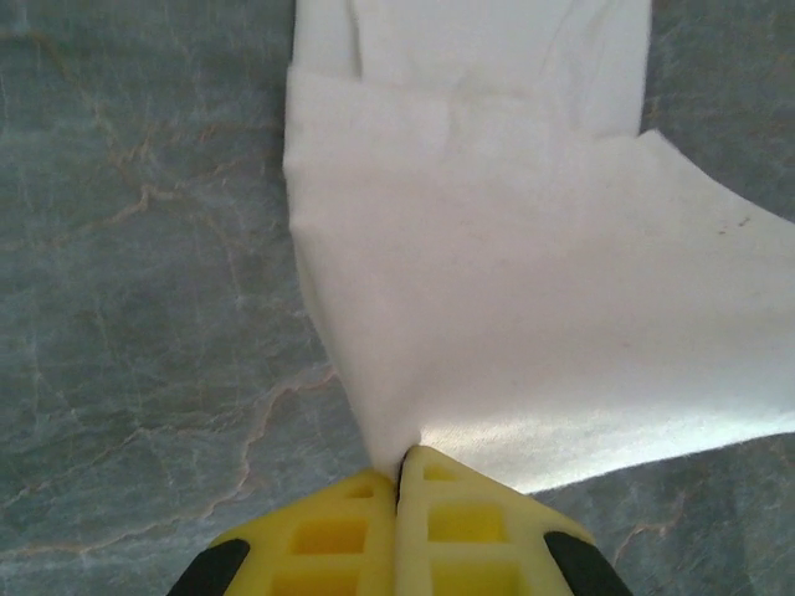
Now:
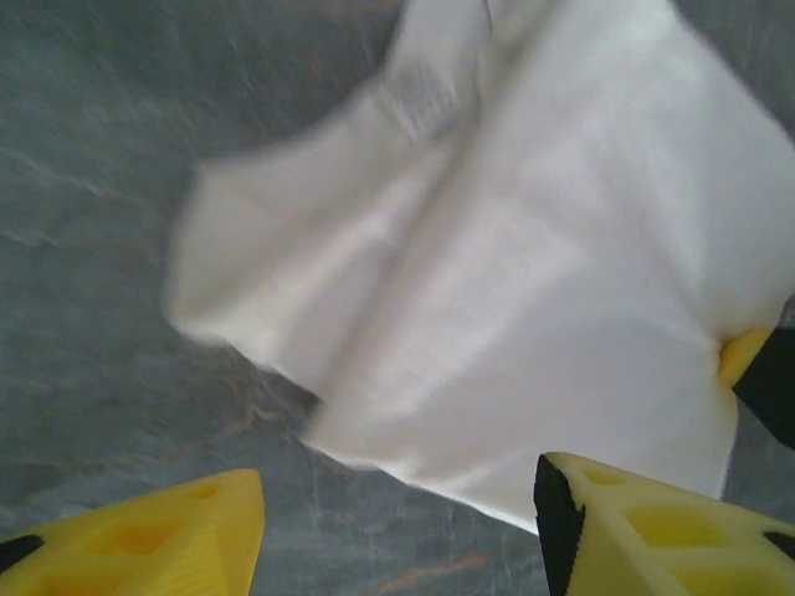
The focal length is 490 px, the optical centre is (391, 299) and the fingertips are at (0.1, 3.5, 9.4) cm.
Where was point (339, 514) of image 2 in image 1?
[265, 297]
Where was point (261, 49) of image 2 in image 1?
out of view
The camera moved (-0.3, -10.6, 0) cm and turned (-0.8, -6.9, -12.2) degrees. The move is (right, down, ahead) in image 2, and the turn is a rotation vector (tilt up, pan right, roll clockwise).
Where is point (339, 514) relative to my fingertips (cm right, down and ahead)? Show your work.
Match in image 1: (265, 297)
Lens distortion: small
With the camera's turn undone = (265, 297) rotated by (0.8, 6.9, 12.2) degrees = (330, 271)
Shift in y = 271 - 514 = -243 px
Pixels from centre = 271 - 299 = -28 px
Depth = (focal length × move down - pixels from centre × move ahead) / shift = (490 × (-10.6) - (-28) × 0) / (-243) = (-5194 - 0) / (-243) = -5194 / (-243) = 21.4 cm
Right of the camera = (x - centre x) × depth / focal length = (339 - 391) × 21.4 / 490 = -2.3 cm
Down from the camera = (y - centre y) × depth / focal length = (514 - 299) × 21.4 / 490 = 9.4 cm
Offset = (right, down, depth) - fingertips = (-2.3, 9.4, 21.4) - (0.1, 3.5, 9.4) = (-2.4, 5.9, 12.0) cm
Between the fingers? no
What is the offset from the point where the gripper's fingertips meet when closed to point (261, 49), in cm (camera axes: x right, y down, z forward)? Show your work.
Match in image 1: out of view, so can't triangulate
Estimated depth ≈ 18.2 cm
Right of the camera = (x - centre x) × depth / focal length = (261 - 391) × 18.2 / 490 = -4.8 cm
Down from the camera = (y - centre y) × depth / focal length = (49 - 299) × 18.2 / 490 = -9.3 cm
Offset = (right, down, depth) - fingertips = (-4.8, -9.3, 18.2) - (0.1, 3.5, 9.4) = (-4.9, -12.8, 8.8) cm
Between the fingers? no
